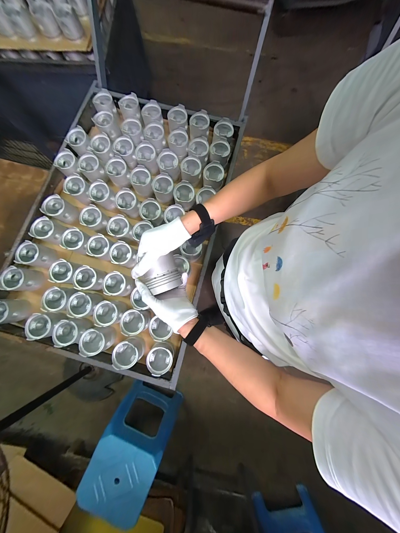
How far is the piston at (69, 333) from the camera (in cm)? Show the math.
Edge pixels: (51, 334), (92, 325)
True size: about 14.9 cm
Size in pixels = sqrt((92 - 51)^2 + (334 - 325)^2) = 42 px
Focal length: about 170 px
Distance = focal length * true size / size in pixels = 170 * 14.9 / 42 = 60.3 cm
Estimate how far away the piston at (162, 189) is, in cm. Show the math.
Edge pixels: (163, 173), (163, 204)
True size: about 13.1 cm
Size in pixels = 204 - 173 = 31 px
Distance = focal length * true size / size in pixels = 170 * 13.1 / 31 = 71.8 cm
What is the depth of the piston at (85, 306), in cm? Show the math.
Edge pixels: (68, 300), (102, 300)
True size: about 12.6 cm
Size in pixels = 102 - 68 = 34 px
Distance = focal length * true size / size in pixels = 170 * 12.6 / 34 = 63.0 cm
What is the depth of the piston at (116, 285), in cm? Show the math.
Edge pixels: (102, 285), (134, 285)
True size: about 12.1 cm
Size in pixels = 134 - 102 = 32 px
Distance = focal length * true size / size in pixels = 170 * 12.1 / 32 = 64.3 cm
